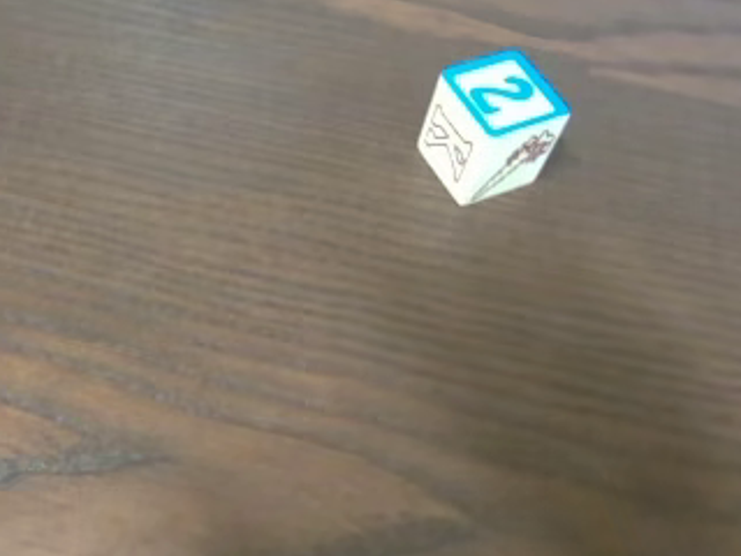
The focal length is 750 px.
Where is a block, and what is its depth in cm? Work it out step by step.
Location: (496, 112)
Edge pixels: (431, 168), (546, 82)
Size in pixels = √((546 − 431)² + (168 − 82)²) = 144 px
True size ≈ 4.1 cm
Depth = focal length × true size / size in pixels = 750 × 4.1 / 144 = 21.4 cm
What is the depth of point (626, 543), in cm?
19.3
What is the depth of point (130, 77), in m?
0.250
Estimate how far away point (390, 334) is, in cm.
21.5
